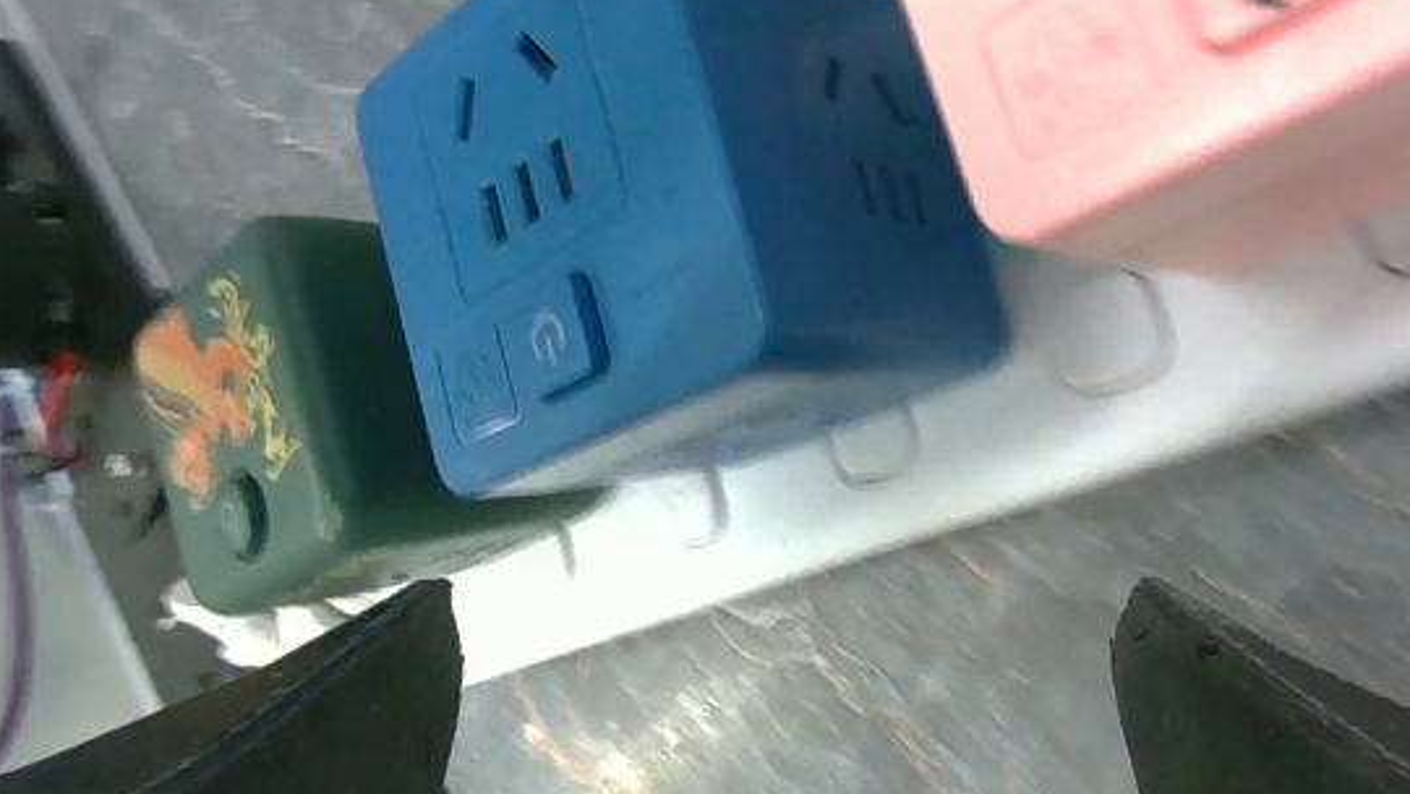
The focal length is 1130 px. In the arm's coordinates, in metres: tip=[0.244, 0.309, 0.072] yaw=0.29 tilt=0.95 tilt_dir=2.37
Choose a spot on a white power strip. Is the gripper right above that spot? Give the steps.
White power strip: at (1168, 364)
Spot straight below the gripper: (994, 537)
Gap right in the image ≈ 0.040 m
Gap up in the image ≈ 0.032 m
Image right, in the arm's axes = (cos(yaw), sin(yaw)) = (cos(0.29), sin(0.29)) = (0.958, 0.286)
Image up, in the arm's axes = (-sin(yaw), cos(yaw)) = (-0.286, 0.958)
Move = gap right × image right + gap up × image up = 0.040 × (0.958, 0.286) + 0.032 × (-0.286, 0.958) = (0.029, 0.042) m
New position = tip + move = (0.244, 0.309) + (0.029, 0.042) = (0.273, 0.351) m
Length of the move = √(0.029² + 0.042²) = 0.051 m
Lined up (within 0.02 m)? 0.051 ≥ 0.02, so no
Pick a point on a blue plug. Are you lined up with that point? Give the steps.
Blue plug: at (693, 275)
Spot straight below the gripper: (994, 537)
Gap right in the image ≈ 0.005 m, after correcting for the viewing angle (in raw pixels, the point is left of the landing spot)
Gap up in the image ≈ 0.041 m
Image right, in the arm's axes = (cos(yaw), sin(yaw)) = (cos(0.29), sin(0.29)) = (0.958, 0.286)
Image up, in the arm's axes = (-sin(yaw), cos(yaw)) = (-0.286, 0.958)
Move = gap right × image right + gap up × image up = 0.005 × (0.958, 0.286) + 0.041 × (-0.286, 0.958) = (-0.007, 0.041) m
New position = tip + move = (0.244, 0.309) + (-0.007, 0.041) = (0.237, 0.350) m
Length of the move = √((-0.007)² + 0.041²) = 0.042 m
Lined up (within 0.02 m)? 0.042 ≥ 0.02, so no
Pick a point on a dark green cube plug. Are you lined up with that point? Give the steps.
Dark green cube plug: at (317, 510)
Spot straight below the gripper: (994, 537)
Gap right in the image ≈ -0.072 m
Gap up in the image ≈ 0.009 m
Image right, in the arm's axes = (cos(yaw), sin(yaw)) = (cos(0.29), sin(0.29)) = (0.958, 0.286)
Image up, in the arm's axes = (-sin(yaw), cos(yaw)) = (-0.286, 0.958)
Move = gap right × image right + gap up × image up = -0.072 × (0.958, 0.286) + 0.009 × (-0.286, 0.958) = (-0.072, -0.012) m
New position = tip + move = (0.244, 0.309) + (-0.072, -0.012) = (0.172, 0.297) m
Length of the move = √((-0.072)² + (-0.012)²) = 0.073 m
Lined up (within 0.02 m)? 0.073 ≥ 0.02, so no
